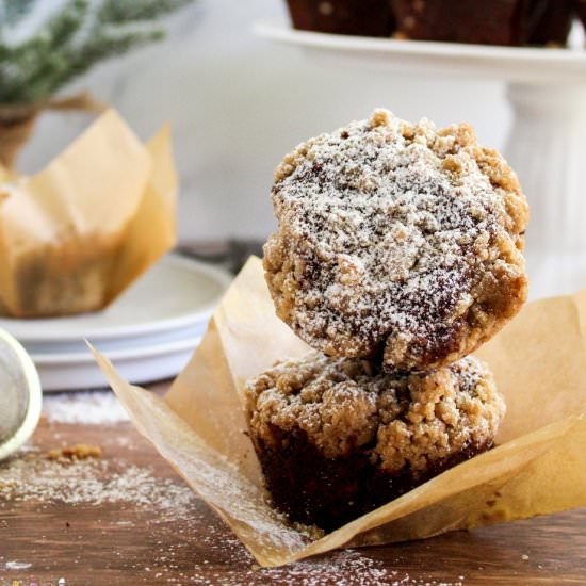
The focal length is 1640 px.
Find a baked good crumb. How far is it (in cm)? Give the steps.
Position in the image: (76, 452)
Edge pixels: (47, 455), (101, 450)
Apparent size = sqrt((101 - 47)^2 + (455 - 450)^2) = 54 px
Actual size ≈ 1.7 cm
Distance = focal length * actual size / apparent size = 1640 * 1.7 / 54 = 51.6 cm
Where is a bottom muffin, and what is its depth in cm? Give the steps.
Position in the image: (364, 432)
Edge pixels: (256, 449), (503, 406)
Apparent size = sqrt((503 - 256)^2 + (449 - 406)^2) = 251 px
Actual size ≈ 6.8 cm
Distance = focal length * actual size / apparent size = 1640 * 6.8 / 251 = 44.4 cm
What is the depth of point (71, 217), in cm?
66.5
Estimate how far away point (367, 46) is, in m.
0.601
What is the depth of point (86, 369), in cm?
59.1
